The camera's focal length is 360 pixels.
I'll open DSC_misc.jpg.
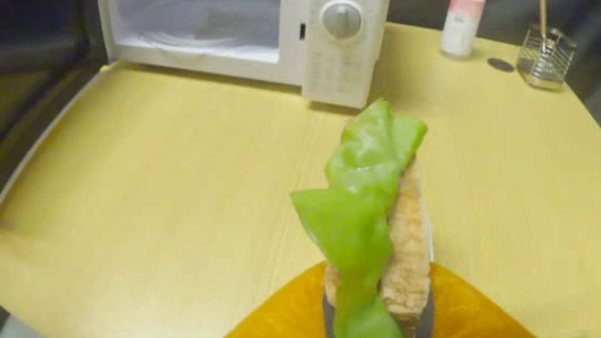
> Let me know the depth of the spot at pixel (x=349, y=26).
around 330 mm
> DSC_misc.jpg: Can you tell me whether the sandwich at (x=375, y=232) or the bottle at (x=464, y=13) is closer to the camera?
the sandwich
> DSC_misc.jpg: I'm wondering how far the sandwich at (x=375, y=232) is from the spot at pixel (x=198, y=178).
around 253 mm
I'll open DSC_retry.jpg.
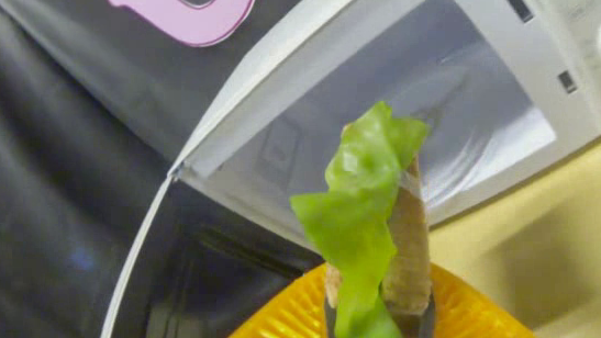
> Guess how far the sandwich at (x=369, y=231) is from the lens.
around 106 mm
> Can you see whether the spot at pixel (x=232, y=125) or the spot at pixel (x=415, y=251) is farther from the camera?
the spot at pixel (x=232, y=125)
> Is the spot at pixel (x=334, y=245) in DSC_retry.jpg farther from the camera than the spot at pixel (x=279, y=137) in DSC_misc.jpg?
no
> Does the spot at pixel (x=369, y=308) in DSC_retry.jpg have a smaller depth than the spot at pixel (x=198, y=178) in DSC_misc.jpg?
yes
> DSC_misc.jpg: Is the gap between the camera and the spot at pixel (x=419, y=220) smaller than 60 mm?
no
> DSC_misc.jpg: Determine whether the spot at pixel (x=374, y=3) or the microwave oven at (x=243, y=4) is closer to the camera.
the spot at pixel (x=374, y=3)
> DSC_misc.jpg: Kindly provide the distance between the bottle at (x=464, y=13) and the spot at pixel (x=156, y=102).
around 496 mm
